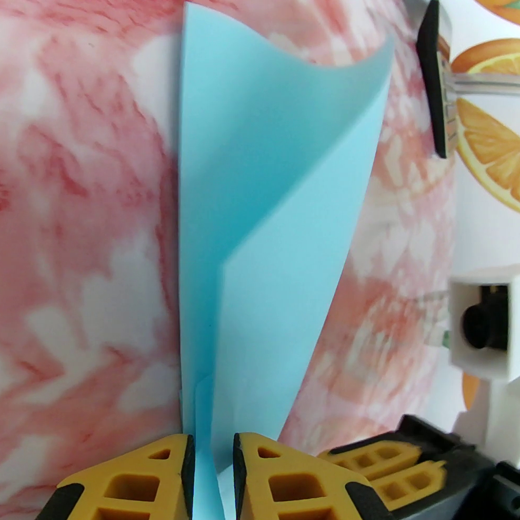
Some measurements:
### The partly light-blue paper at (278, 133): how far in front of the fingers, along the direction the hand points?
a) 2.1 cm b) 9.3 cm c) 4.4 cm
c) 4.4 cm

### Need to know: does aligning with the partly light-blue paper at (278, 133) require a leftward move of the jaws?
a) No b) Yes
a) No

